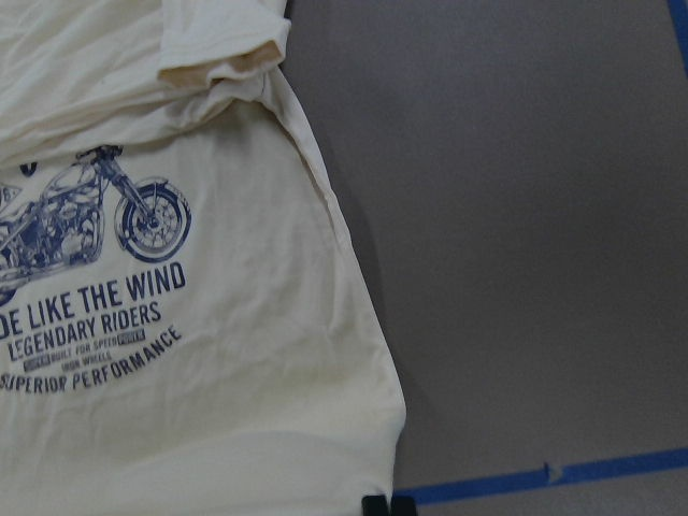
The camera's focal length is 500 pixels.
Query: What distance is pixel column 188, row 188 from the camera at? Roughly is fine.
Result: The depth of pixel column 188, row 188 is 12 inches.
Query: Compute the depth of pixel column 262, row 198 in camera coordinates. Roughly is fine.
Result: From the lens, pixel column 262, row 198 is about 12 inches away.
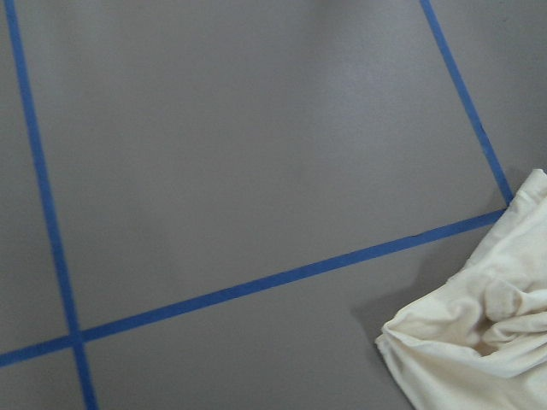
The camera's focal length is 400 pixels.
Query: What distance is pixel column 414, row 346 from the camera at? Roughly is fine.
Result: The depth of pixel column 414, row 346 is 13 inches.
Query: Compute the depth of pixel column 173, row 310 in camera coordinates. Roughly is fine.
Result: From the lens, pixel column 173, row 310 is about 13 inches away.
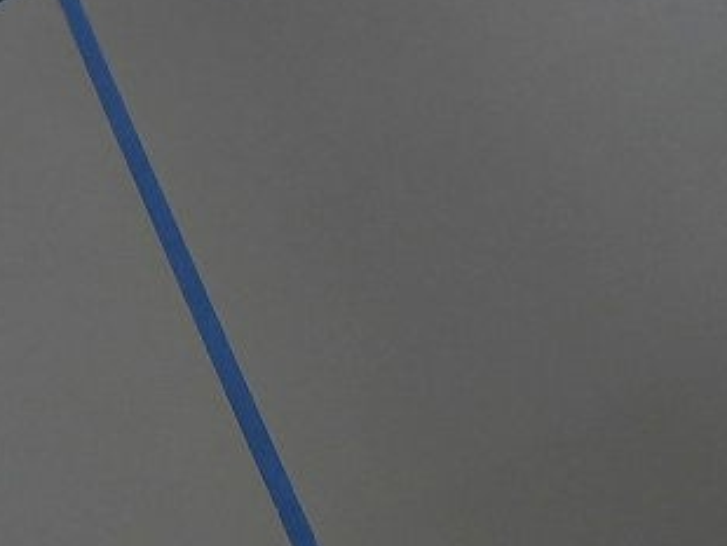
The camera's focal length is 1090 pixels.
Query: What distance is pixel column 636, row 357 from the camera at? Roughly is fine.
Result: The depth of pixel column 636, row 357 is 18 inches.
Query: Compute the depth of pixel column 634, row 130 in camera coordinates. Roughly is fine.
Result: From the lens, pixel column 634, row 130 is about 19 inches away.
